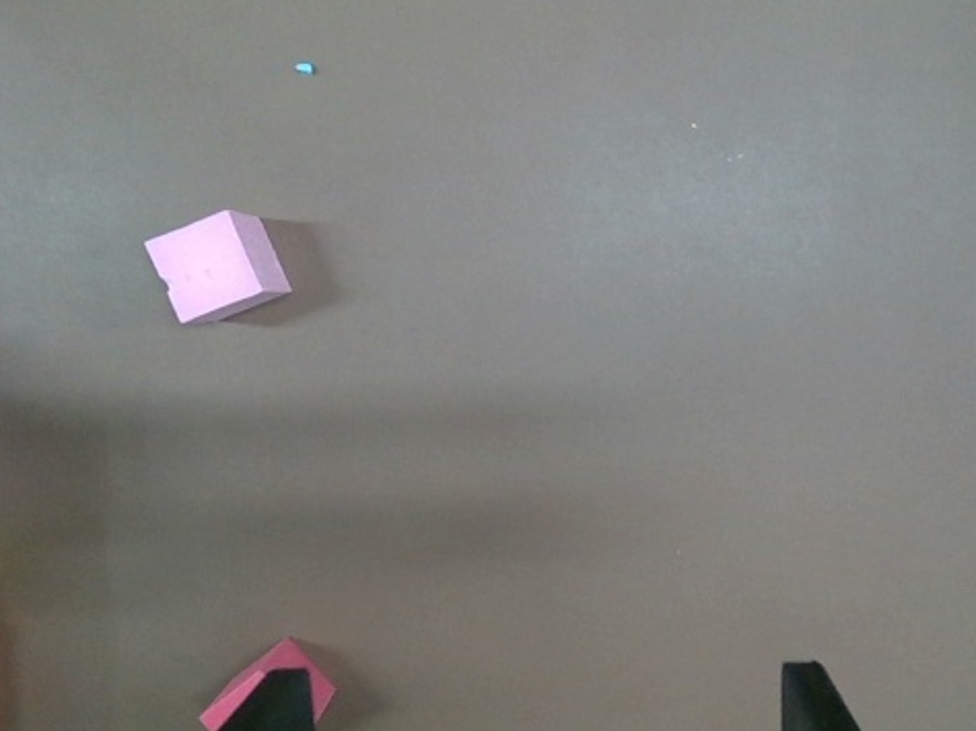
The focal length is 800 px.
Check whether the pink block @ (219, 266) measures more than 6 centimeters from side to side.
yes
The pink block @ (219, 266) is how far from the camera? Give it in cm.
53.8
